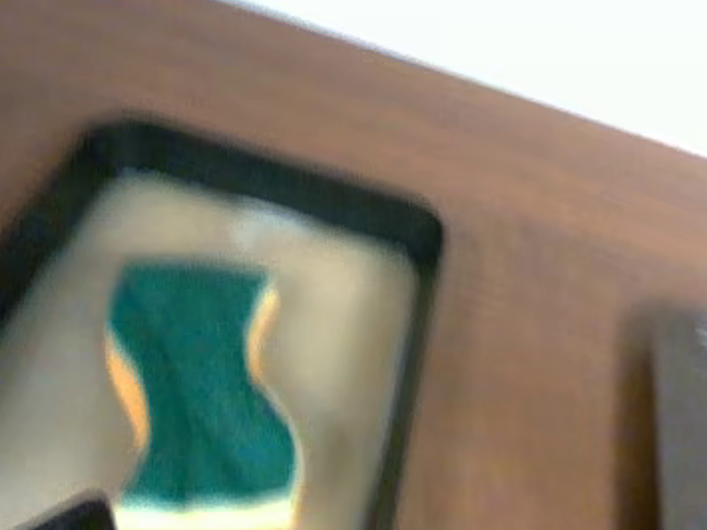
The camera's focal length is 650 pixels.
Query: Along the optical axis, what's the offset from the spot at pixel [86, 437] to the spot at pixel [357, 313], in m? Reply in plain English.
Result: From the camera, the spot at pixel [357, 313] is more distant than the spot at pixel [86, 437] by 0.063 meters.
Query: Along the optical axis, what's the offset from the spot at pixel [88, 441] to the spot at pixel [453, 277], in m? Reply in plain English.
Result: From the camera, the spot at pixel [453, 277] is more distant than the spot at pixel [88, 441] by 0.101 meters.
Query: Along the optical axis, what's the offset from the spot at pixel [220, 509] to the spot at pixel [694, 403], in m? Reply in plain English.
Result: From the camera, the spot at pixel [694, 403] is more distant than the spot at pixel [220, 509] by 0.100 meters.
Query: Taking depth into account, what's the distance between the spot at pixel [88, 441] and the spot at pixel [220, 509], in m? Reply in plain English.
Result: The distance of the spot at pixel [88, 441] from the spot at pixel [220, 509] is about 0.072 meters.
Query: What distance separates the spot at pixel [146, 218] from the camera, in m? Reply in plain English.
Result: From where the picture was taken, the spot at pixel [146, 218] is about 0.363 meters away.
